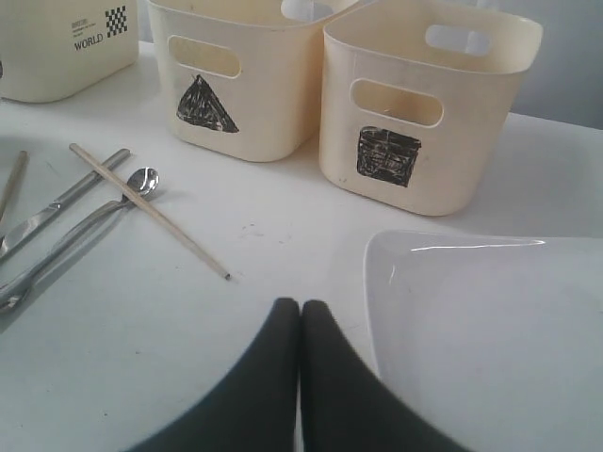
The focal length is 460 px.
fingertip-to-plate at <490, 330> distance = 25.5 centimeters
